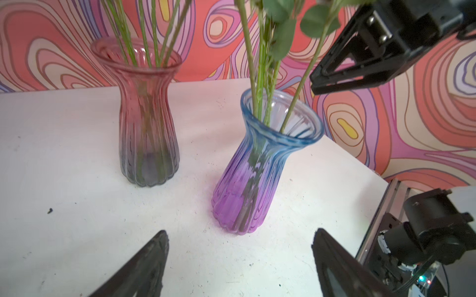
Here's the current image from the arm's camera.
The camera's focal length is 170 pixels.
To be level with the vase at (149, 157), the gripper must still advance 177 mm.
To be level with the stem at (253, 88), the gripper must still advance 119 mm.
For alignment with the stem at (253, 88), the direction of travel is right.
In the eye-in-hand camera, the up/down gap between the gripper's aim and the stem at (253, 88) is 60 mm up.
